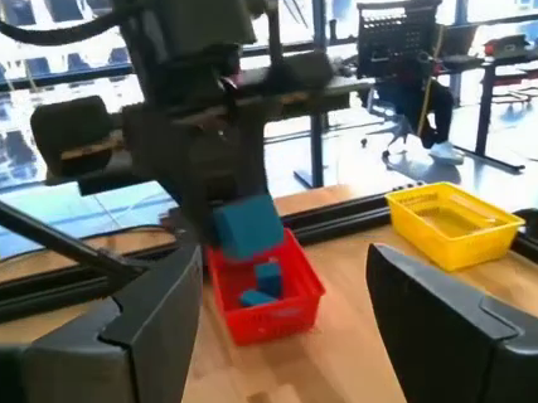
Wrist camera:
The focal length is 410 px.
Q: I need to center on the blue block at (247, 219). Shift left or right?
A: Left.
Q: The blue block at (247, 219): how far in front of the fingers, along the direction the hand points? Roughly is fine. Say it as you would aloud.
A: One hundred thirty-eight millimetres.
